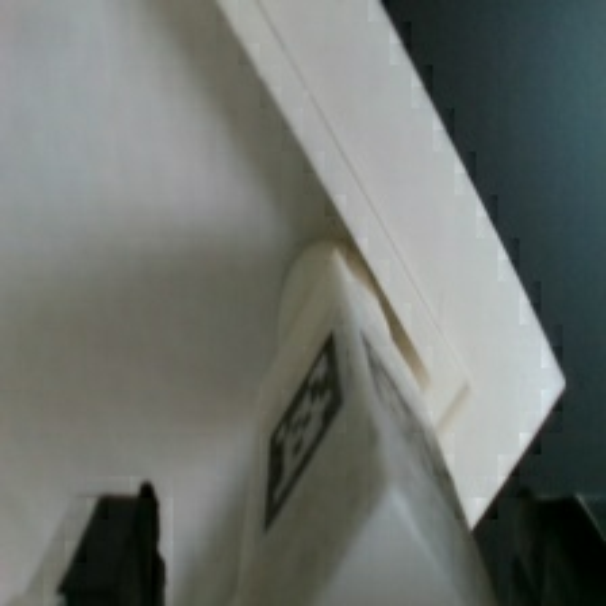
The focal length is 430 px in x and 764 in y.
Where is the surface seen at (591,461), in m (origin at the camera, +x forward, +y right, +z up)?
(0.156, 0.103, -0.033)

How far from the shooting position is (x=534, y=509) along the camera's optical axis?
8.0 centimetres

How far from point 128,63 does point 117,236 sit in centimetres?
3.0

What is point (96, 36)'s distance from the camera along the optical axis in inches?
4.85

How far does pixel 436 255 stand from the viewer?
0.363 ft

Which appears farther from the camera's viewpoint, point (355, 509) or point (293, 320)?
point (293, 320)

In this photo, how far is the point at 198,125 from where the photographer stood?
12.8 centimetres

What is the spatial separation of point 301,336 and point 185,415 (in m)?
0.065

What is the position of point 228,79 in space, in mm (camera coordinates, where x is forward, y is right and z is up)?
(126, -23, 36)

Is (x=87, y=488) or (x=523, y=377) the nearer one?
(x=523, y=377)

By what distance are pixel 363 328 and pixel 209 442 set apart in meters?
0.075

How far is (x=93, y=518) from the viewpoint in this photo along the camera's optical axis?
0.074 metres

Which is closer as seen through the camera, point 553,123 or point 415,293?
point 415,293

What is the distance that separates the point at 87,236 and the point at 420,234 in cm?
10.0

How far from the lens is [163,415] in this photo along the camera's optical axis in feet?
0.470

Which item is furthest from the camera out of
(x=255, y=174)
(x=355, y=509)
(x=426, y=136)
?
(x=255, y=174)

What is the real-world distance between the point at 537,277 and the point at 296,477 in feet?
0.353

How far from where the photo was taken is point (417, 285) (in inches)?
4.40

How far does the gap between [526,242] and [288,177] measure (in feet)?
0.260

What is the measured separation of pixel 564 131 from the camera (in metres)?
0.136

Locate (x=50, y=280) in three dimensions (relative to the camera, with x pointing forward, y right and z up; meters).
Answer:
(0.134, -0.081, 0.003)

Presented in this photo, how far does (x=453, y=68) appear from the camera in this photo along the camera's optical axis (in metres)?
0.132

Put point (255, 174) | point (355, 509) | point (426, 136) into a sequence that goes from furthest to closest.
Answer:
point (255, 174), point (426, 136), point (355, 509)
